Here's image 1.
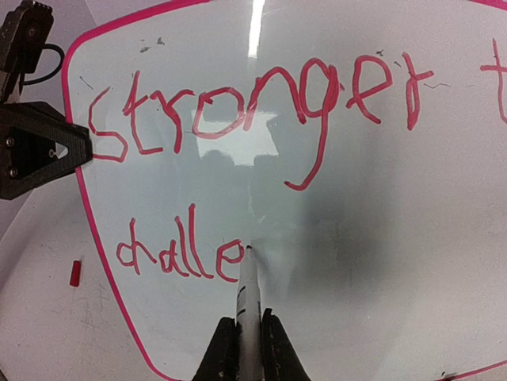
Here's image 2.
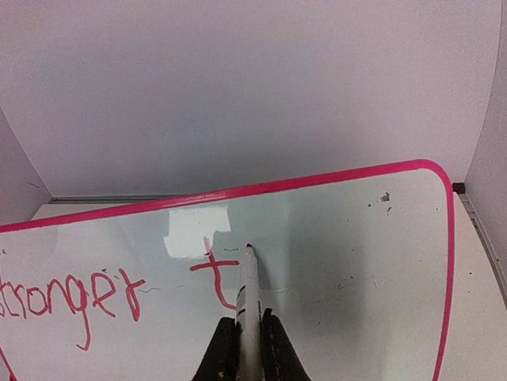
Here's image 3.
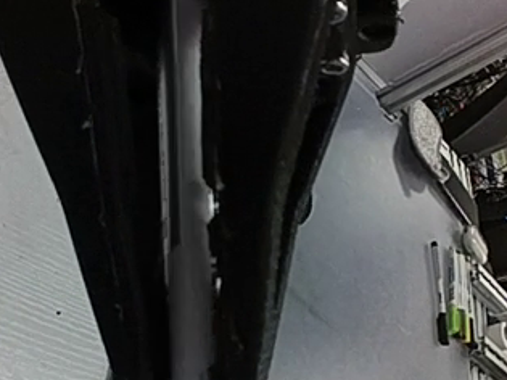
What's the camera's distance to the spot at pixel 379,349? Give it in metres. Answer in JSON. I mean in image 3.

{"value_m": 0.558}

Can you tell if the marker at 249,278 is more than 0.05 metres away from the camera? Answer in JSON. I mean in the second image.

{"value": true}

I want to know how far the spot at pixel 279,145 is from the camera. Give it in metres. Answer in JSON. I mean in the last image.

{"value_m": 0.073}

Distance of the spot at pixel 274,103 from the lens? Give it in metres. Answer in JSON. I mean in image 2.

{"value_m": 0.445}

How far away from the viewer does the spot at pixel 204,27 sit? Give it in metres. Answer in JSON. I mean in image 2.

{"value_m": 0.372}

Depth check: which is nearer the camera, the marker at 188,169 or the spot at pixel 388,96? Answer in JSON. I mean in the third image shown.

{"value": "marker at 188,169"}

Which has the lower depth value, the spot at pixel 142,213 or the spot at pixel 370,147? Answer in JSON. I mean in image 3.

{"value": "spot at pixel 142,213"}

